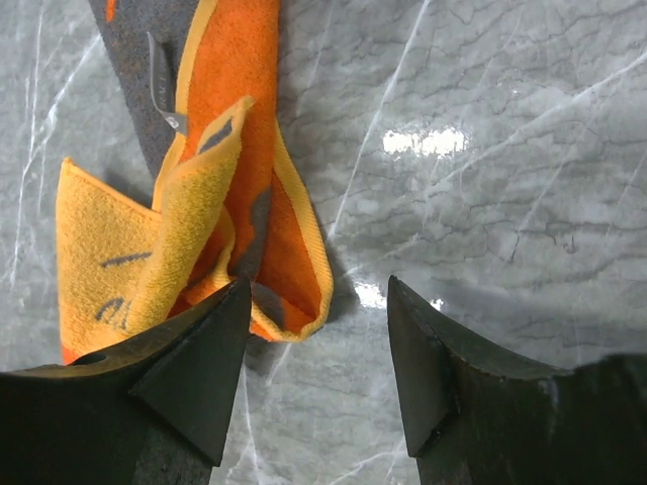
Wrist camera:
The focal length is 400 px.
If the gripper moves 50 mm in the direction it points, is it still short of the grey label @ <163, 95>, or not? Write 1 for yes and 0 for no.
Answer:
1
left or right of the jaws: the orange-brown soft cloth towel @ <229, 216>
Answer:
Left.
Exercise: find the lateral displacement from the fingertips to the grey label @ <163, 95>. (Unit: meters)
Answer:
0.089 m left.
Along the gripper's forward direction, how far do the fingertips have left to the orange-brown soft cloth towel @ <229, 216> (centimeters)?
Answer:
5.0 cm.
